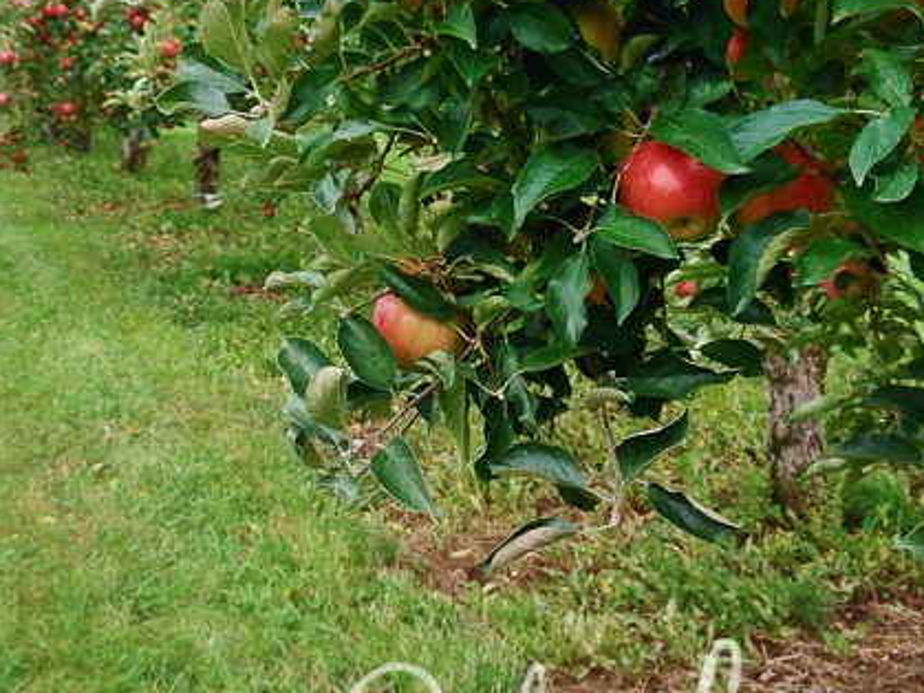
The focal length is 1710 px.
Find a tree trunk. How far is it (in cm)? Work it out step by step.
Location: (786, 433)
Endpoints: (786, 508), (799, 352)
Apparent size = sqrt((799 - 786)^2 + (508 - 352)^2) = 157 px
Physical size ≈ 25.8 cm
Depth = focal length * physical size / apparent size = 1710 * 25.8 / 157 = 281.0 cm
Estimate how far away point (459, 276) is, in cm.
114.7
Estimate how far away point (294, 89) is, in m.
1.100
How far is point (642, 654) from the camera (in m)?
2.454
